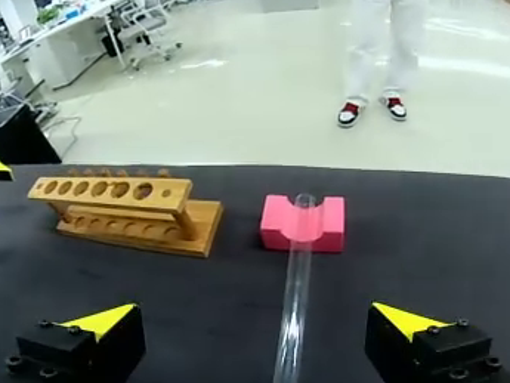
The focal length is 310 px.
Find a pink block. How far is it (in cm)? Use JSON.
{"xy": [323, 228], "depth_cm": 28.5}
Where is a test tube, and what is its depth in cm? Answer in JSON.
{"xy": [300, 253], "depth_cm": 30.5}
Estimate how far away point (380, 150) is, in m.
1.503
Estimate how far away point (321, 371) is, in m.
0.234
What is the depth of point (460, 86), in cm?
178.4
